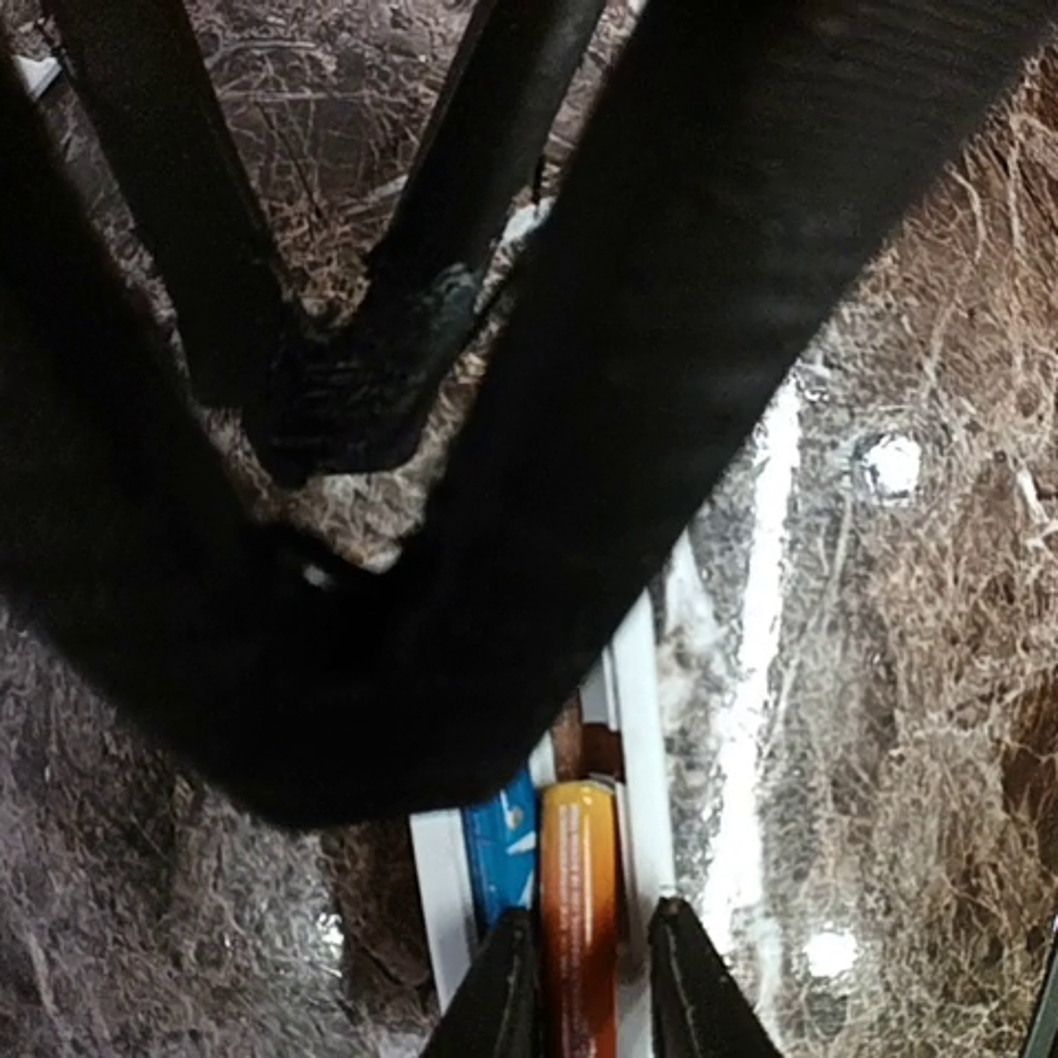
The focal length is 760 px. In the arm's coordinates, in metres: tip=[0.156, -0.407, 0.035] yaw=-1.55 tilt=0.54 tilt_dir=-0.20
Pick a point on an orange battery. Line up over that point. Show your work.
Orange battery: at (580, 876)
Spot straight below the gripper: (577, 877)
Error right in the picture: about -0.003 m
Error up in the picture: about 0.009 m
Picture right, in the arm's axes = (cos(yaw), sin(yaw)) = (cos(-1.55), sin(-1.55)) = (0.021, -1.000)
Picture up, in the arm's axes = (-sin(yaw), cos(yaw)) = (1.000, 0.021)
Move = error right * picture right + error up * picture up = -0.003 * (0.021, -1.000) + 0.009 * (1.000, 0.021) = (0.009, 0.003) m
New position = tip + move = (0.156, -0.407) + (0.009, 0.003) = (0.165, -0.404) m
Length of the move = sqrt(0.009^2 + 0.003^2) = 0.009 m
Already lined up (within 0.02 m)? 0.009 < 0.02, so yes
